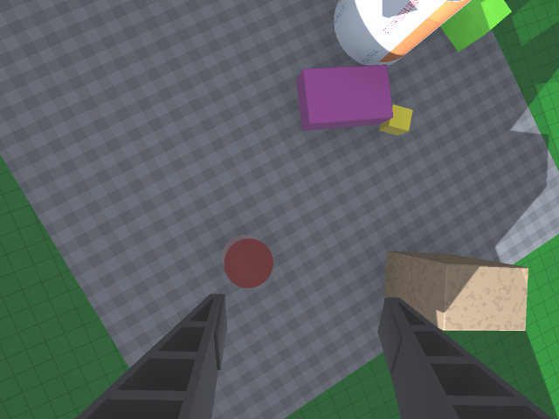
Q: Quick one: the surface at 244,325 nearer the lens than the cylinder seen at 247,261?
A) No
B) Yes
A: A
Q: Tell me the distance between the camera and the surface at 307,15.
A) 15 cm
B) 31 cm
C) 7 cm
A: B
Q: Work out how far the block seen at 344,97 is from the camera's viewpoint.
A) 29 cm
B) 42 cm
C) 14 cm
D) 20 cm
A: A
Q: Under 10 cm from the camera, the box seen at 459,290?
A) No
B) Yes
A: A
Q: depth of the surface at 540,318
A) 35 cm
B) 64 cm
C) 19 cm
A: A
